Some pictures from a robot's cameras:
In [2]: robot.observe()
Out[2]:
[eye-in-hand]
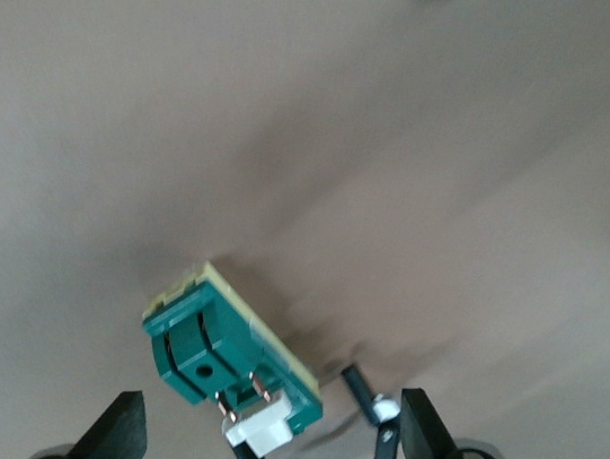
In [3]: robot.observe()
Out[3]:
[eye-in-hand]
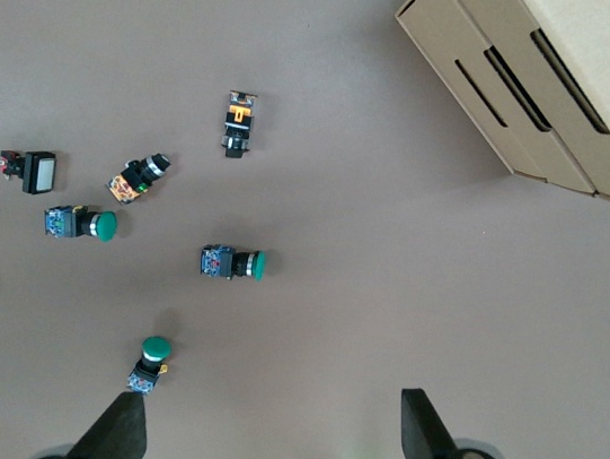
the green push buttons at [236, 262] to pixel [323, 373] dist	21.0 centimetres
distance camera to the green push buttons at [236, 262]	55.7 centimetres
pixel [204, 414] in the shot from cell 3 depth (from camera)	63.9 centimetres
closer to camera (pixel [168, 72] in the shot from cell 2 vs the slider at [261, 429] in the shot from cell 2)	pixel [168, 72] in the shot from cell 2
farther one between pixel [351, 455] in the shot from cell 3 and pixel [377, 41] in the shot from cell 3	pixel [351, 455] in the shot from cell 3
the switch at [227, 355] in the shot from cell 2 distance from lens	21.2 centimetres
